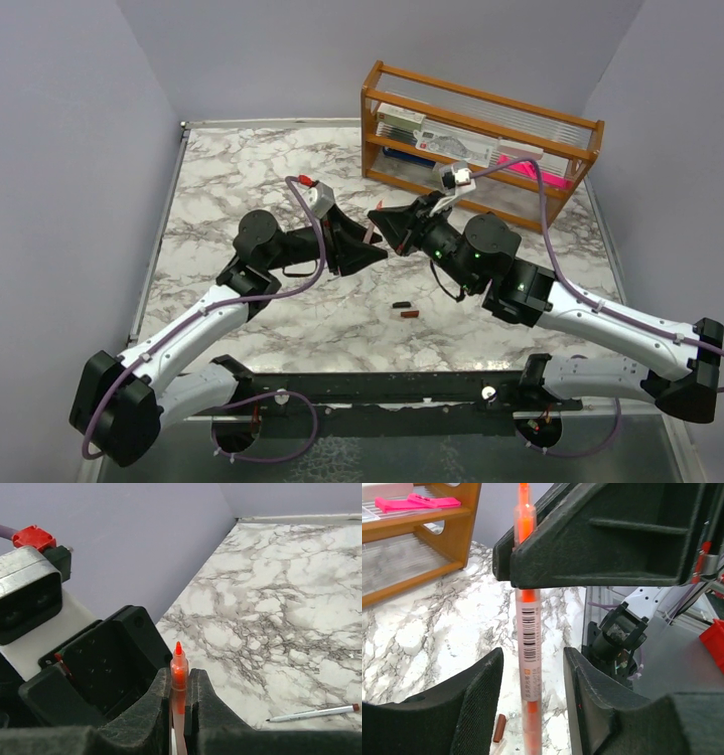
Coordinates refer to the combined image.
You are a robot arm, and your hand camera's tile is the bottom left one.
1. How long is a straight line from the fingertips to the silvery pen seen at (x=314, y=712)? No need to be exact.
355 mm.
